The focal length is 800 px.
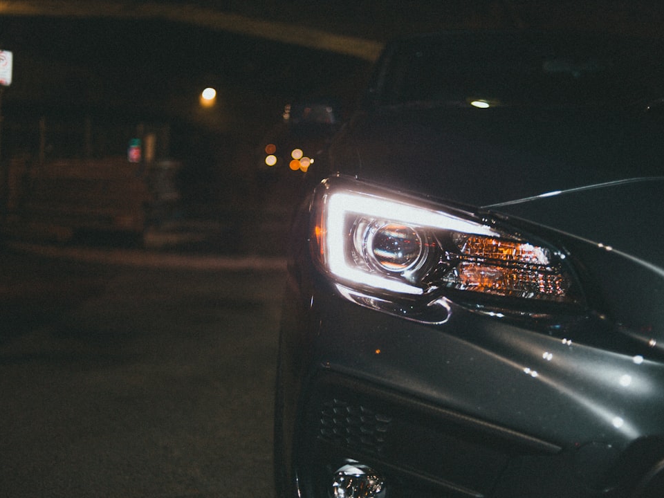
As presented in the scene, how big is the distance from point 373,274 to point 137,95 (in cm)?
2323

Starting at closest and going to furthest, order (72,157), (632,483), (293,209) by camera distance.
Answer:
(632,483) → (293,209) → (72,157)

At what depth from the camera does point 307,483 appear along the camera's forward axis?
1.67m

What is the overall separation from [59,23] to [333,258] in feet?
58.7

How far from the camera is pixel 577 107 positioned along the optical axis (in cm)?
240

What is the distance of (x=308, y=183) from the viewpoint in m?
2.33

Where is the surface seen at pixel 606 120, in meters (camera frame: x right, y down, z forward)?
(0.74, -0.35, 2.16)

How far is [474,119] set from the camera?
2227 mm

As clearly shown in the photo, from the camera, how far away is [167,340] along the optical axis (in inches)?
203

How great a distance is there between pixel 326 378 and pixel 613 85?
208 cm

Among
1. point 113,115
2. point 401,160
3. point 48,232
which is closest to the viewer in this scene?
point 401,160

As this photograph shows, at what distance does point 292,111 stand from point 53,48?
18710 mm

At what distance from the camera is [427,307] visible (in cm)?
161

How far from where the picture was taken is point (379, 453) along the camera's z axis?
159 centimetres

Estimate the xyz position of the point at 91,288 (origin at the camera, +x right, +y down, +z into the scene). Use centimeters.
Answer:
(-220, 36, 735)

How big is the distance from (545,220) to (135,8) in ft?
42.8

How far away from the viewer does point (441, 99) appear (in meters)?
3.16

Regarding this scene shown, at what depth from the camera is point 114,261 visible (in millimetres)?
9564

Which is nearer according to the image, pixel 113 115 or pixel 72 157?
pixel 72 157

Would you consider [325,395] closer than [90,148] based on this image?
Yes

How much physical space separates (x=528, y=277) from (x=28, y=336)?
4.29m

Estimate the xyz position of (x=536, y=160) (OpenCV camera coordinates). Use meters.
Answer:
(0.46, -0.20, 1.81)

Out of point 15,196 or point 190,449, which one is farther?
point 15,196
